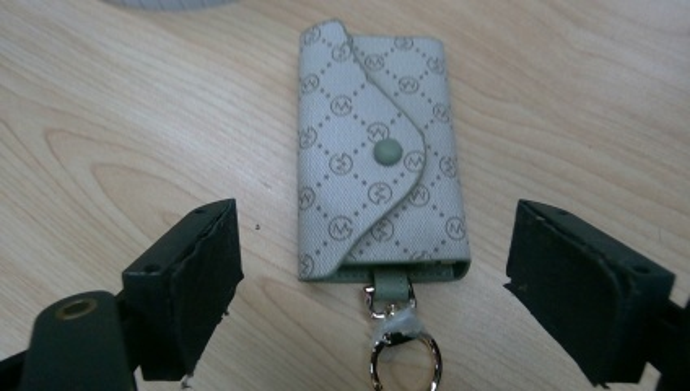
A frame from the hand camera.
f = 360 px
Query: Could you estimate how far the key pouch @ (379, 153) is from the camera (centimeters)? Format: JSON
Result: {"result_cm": 12.8}
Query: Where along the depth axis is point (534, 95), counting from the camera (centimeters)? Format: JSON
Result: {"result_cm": 16.9}
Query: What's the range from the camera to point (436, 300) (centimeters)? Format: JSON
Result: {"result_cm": 13.9}
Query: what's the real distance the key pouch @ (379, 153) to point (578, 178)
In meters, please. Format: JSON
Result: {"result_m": 0.097}
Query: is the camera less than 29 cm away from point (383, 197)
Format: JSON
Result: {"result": true}
